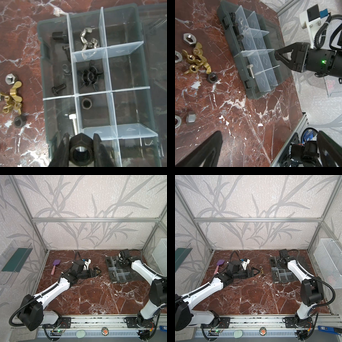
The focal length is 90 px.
> I need to know whether the loose black nut at (212, 78) is less than 100 millimeters from the hand's fingertips.
Options: No | Yes
No
